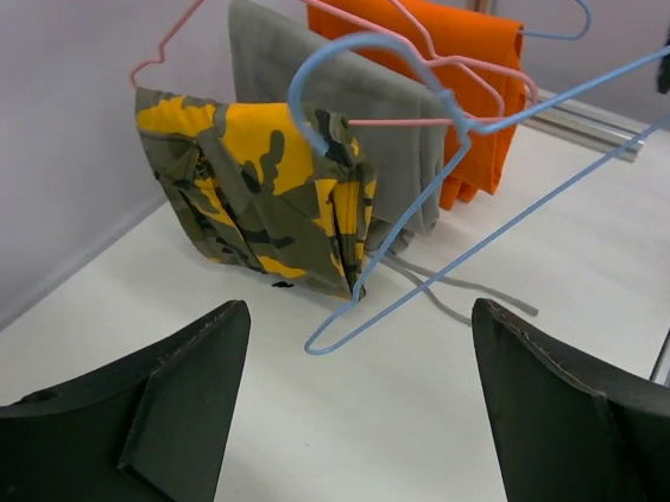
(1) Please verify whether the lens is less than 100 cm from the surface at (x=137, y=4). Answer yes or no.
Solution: Yes
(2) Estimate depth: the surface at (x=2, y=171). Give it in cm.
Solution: About 57.4 cm
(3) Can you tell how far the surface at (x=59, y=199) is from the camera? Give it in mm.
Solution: About 648 mm
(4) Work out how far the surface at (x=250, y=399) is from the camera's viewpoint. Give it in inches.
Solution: About 21.6 in
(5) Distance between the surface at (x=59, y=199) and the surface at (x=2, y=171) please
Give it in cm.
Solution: About 8.2 cm
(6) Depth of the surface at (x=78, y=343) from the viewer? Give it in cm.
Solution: About 61.3 cm
